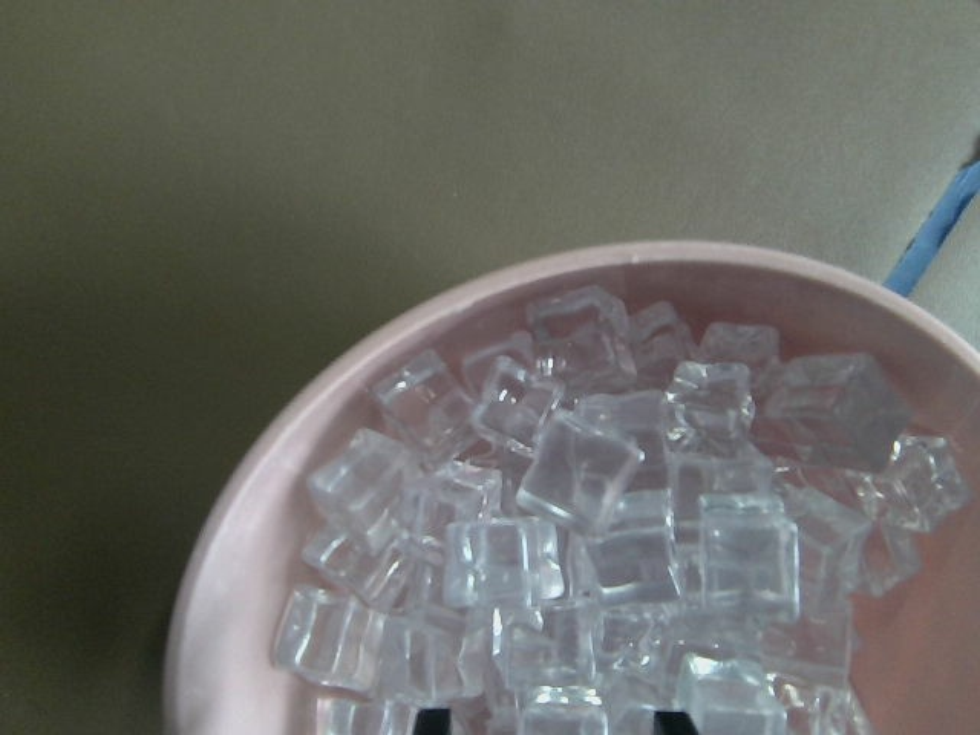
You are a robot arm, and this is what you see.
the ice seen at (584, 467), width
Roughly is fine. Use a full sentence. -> In reality, the ice seen at (584, 467) is 22 millimetres wide.
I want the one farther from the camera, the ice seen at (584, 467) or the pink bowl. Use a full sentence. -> Looking at the ice seen at (584, 467) and the pink bowl, the one further back is the pink bowl.
